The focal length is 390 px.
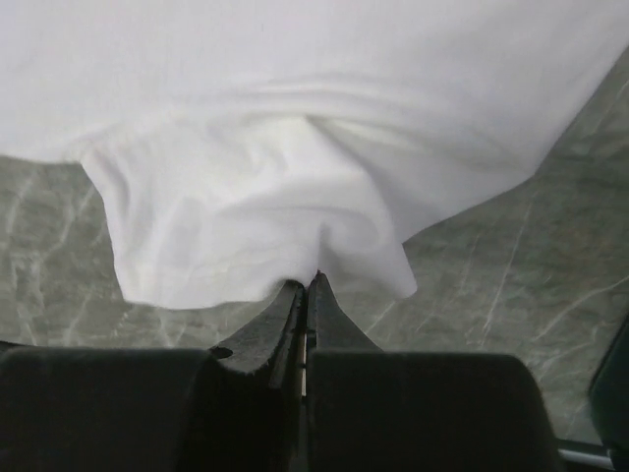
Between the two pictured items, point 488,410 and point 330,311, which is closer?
point 488,410

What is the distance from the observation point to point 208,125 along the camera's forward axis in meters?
0.19

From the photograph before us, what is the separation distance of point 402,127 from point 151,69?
122 millimetres

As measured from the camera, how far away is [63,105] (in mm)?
189

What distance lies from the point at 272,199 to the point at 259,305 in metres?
0.08

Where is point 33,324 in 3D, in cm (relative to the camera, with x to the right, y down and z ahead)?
(-18.4, 5.7, 24.4)

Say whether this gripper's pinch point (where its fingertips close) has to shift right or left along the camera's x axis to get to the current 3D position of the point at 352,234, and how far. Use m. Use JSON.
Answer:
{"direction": "right", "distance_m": 0.019}

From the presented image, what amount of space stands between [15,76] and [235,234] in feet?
0.42

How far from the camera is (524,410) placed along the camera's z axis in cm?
3.1

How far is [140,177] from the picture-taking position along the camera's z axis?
7.78 inches

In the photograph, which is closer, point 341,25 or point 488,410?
point 488,410

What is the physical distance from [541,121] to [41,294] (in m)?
0.30

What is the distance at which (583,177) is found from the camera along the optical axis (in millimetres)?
197

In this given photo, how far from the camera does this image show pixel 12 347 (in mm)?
252

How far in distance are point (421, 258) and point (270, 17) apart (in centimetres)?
14.4

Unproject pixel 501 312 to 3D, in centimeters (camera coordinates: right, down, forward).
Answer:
(10.8, 4.7, 23.2)

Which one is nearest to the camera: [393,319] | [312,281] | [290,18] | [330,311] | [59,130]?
[330,311]

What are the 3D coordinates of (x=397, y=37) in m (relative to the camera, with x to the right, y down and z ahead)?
(0.034, -0.089, 0.174)

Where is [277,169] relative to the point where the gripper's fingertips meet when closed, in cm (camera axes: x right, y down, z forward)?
(-1.6, -5.0, 3.7)

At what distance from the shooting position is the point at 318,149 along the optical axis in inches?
7.21

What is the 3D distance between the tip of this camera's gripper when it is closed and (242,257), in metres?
0.06

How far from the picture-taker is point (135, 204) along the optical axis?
0.20 m

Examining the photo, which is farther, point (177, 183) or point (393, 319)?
point (393, 319)

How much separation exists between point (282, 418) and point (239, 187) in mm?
145

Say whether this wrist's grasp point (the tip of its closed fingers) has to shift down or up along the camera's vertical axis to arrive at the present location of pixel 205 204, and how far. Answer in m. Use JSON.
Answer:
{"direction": "up", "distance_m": 0.034}

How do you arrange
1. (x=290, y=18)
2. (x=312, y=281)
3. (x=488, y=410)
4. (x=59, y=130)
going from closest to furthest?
1. (x=488, y=410)
2. (x=312, y=281)
3. (x=290, y=18)
4. (x=59, y=130)

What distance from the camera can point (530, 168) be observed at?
7.67 inches
